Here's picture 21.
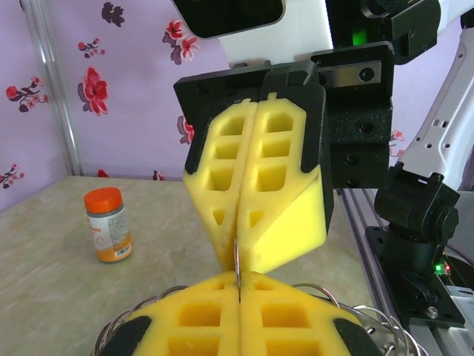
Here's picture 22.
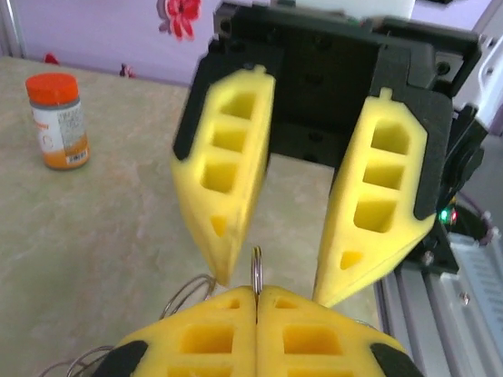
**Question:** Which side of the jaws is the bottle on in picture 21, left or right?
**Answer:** Left.

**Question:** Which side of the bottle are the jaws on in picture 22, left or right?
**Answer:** Right.

